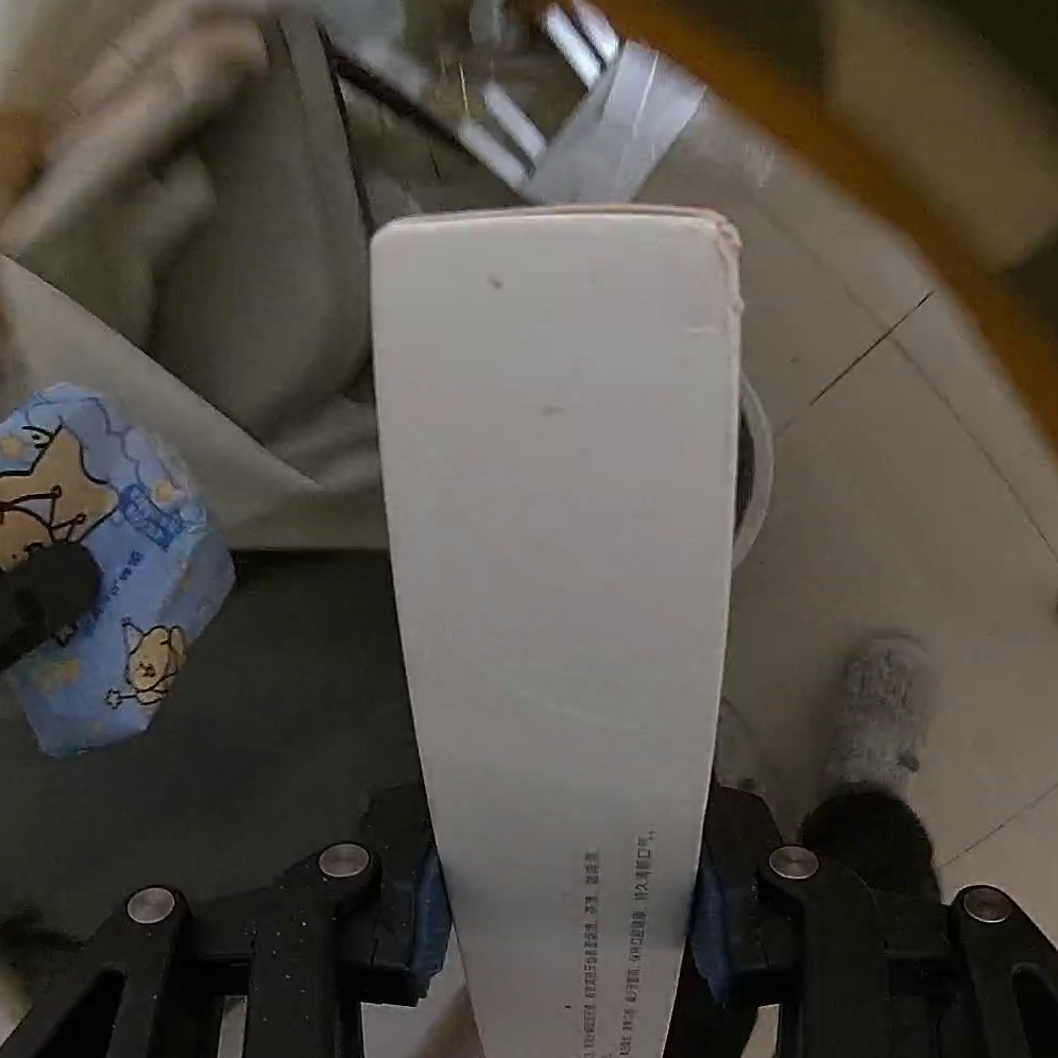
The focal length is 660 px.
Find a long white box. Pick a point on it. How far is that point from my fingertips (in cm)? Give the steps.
Where the fingertips would meet: at (567, 749), depth: about 12.9 cm
Long white box: at (560, 591), depth: about 6.8 cm
Ahead = object depth - fingertip depth = 6.8 - 12.9 = -6.1 cm
Right of the fingertips: about -0.1 cm
Down from the fingertips: about -3.4 cm
Distance = sqrt(ahead^2 + right^2 + down^2) = sqrt((-6.1)^2 + (-0.1)^2 + (-3.4)^2) = 7.0 cm
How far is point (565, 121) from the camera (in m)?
0.673
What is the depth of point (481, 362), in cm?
6.1
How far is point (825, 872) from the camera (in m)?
0.075
